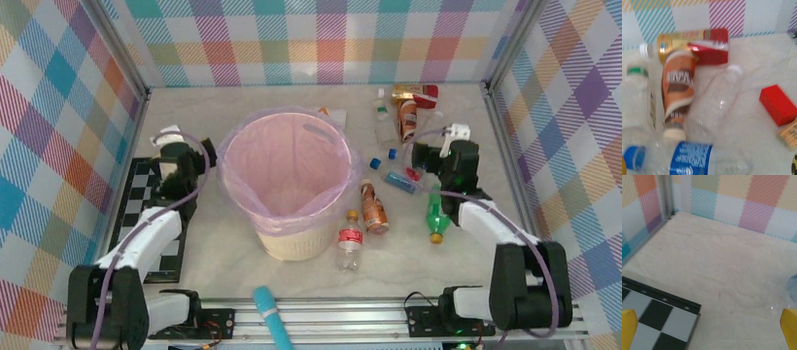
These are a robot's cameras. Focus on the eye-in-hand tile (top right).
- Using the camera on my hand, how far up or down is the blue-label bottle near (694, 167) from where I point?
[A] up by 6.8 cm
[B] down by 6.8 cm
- [B] down by 6.8 cm
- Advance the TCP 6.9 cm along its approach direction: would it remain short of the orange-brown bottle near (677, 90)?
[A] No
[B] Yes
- [B] Yes
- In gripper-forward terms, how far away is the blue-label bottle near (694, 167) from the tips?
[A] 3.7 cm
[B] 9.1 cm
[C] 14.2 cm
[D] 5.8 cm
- [D] 5.8 cm
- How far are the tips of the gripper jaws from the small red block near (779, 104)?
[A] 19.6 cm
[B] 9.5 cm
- [A] 19.6 cm
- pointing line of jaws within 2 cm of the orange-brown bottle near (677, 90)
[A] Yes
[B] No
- [B] No
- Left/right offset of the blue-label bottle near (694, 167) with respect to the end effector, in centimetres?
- left by 1.3 cm
